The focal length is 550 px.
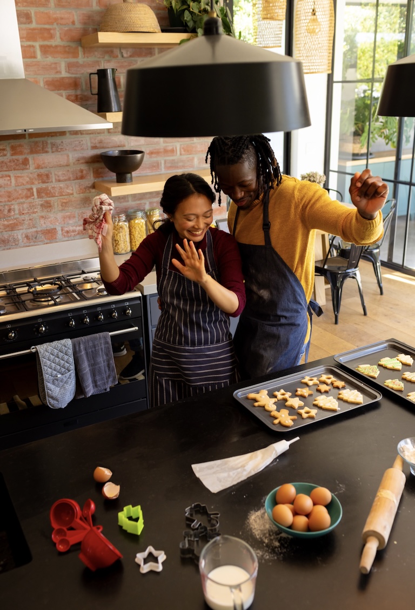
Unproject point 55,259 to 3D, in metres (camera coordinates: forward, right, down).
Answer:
(3.16, -0.87, -0.26)

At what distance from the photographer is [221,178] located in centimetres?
166

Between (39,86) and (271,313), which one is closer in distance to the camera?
(271,313)

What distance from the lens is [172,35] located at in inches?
115

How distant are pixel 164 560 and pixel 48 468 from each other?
1.45 ft

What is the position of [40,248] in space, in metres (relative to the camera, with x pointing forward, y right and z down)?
(3.09, -0.94, -0.32)

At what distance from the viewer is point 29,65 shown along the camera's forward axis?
2822 millimetres

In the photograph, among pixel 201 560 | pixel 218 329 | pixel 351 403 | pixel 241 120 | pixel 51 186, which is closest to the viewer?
pixel 241 120

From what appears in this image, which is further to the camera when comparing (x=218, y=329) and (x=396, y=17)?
(x=396, y=17)

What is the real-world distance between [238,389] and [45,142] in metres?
1.95

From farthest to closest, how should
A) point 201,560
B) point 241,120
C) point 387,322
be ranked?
1. point 387,322
2. point 201,560
3. point 241,120

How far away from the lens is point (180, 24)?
299 cm

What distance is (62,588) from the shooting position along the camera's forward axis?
108 cm

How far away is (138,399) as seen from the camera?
301cm

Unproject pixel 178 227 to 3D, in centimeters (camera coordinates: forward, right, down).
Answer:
(187, -10, -26)

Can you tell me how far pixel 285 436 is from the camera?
152 centimetres

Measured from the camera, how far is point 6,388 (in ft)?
8.66

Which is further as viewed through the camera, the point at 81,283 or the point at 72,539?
the point at 81,283

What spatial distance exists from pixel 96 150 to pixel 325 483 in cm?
241

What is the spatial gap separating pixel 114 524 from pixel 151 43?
8.27ft

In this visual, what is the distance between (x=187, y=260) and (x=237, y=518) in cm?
74

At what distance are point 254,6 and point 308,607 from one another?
3793 mm

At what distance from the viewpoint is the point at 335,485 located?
132 cm
